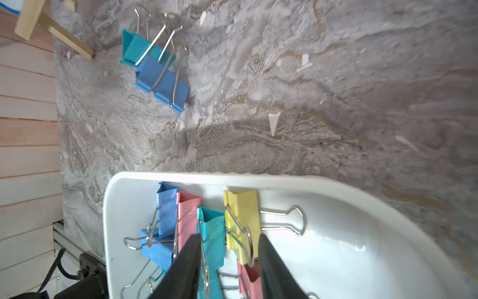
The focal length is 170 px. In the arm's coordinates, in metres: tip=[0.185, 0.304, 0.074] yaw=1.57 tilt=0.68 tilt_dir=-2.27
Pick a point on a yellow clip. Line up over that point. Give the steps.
Yellow clip: pixel (241, 200)
Going straight down, the gripper lands at: (268, 205)
Gap right in the image ≈ -0.016 m
Gap up in the image ≈ 0.008 m
Image right, in the arm's axes = (cos(yaw), sin(yaw)) = (cos(1.57), sin(1.57)) = (0.001, 1.000)
Image up, in the arm's axes = (-sin(yaw), cos(yaw)) = (-1.000, 0.001)
Move = gap right × image right + gap up × image up = -0.016 × (0.001, 1.000) + 0.008 × (-1.000, 0.001) = (-0.008, -0.016) m
Goal = tip + move = (0.185, 0.304) + (-0.008, -0.016) = (0.177, 0.288) m
Length of the move = √((-0.008)² + (-0.016)²) = 0.018 m
Lined up already (within 0.02 m)? 0.018 < 0.02, so yes
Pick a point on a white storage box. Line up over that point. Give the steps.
White storage box: pixel (362, 253)
Going straight down, the gripper lands at: (268, 205)
Gap right in the image ≈ 0.067 m
Gap up in the image ≈ -0.019 m
Image right, in the arm's axes = (cos(yaw), sin(yaw)) = (cos(1.57), sin(1.57)) = (0.001, 1.000)
Image up, in the arm's axes = (-sin(yaw), cos(yaw)) = (-1.000, 0.001)
Move = gap right × image right + gap up × image up = 0.067 × (0.001, 1.000) + (-0.019) × (-1.000, 0.001) = (0.019, 0.067) m
Goal = tip + move = (0.185, 0.304) + (0.019, 0.067) = (0.204, 0.371) m
Length of the move = √(0.019² + 0.067²) = 0.070 m
Lined up already (within 0.02 m)? 0.070 ≥ 0.02, so no
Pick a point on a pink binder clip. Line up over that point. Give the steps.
Pink binder clip: pixel (188, 201)
Going straight down, the gripper lands at: (268, 205)
Gap right in the image ≈ -0.075 m
Gap up in the image ≈ -0.004 m
Image right, in the arm's axes = (cos(yaw), sin(yaw)) = (cos(1.57), sin(1.57)) = (0.001, 1.000)
Image up, in the arm's axes = (-sin(yaw), cos(yaw)) = (-1.000, 0.001)
Move = gap right × image right + gap up × image up = -0.075 × (0.001, 1.000) + (-0.004) × (-1.000, 0.001) = (0.004, -0.075) m
Goal = tip + move = (0.185, 0.304) + (0.004, -0.075) = (0.189, 0.229) m
Length of the move = √(0.004² + (-0.075)²) = 0.075 m
Lined up already (within 0.02 m)? 0.075 ≥ 0.02, so no
